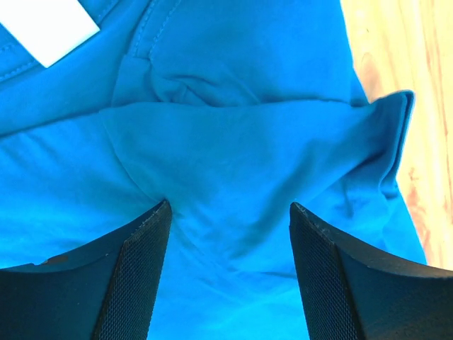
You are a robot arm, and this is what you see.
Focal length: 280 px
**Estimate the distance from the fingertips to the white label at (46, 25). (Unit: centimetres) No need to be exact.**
Distance is 11cm.

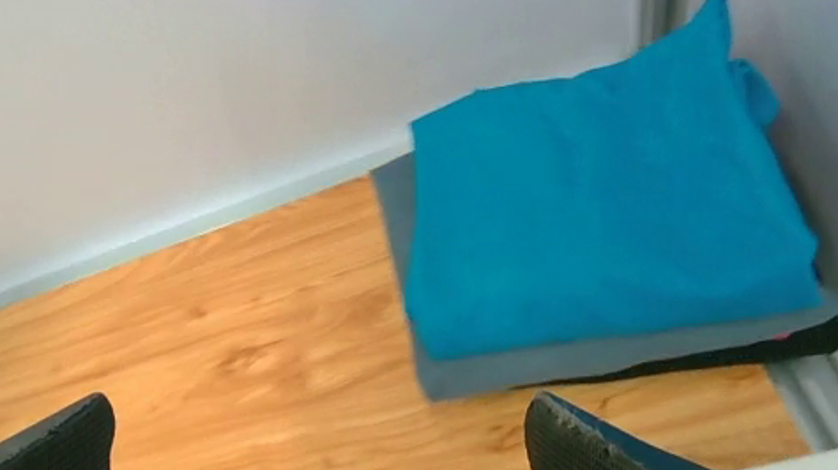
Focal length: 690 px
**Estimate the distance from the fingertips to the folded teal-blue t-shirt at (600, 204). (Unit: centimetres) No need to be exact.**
Distance is 32cm.

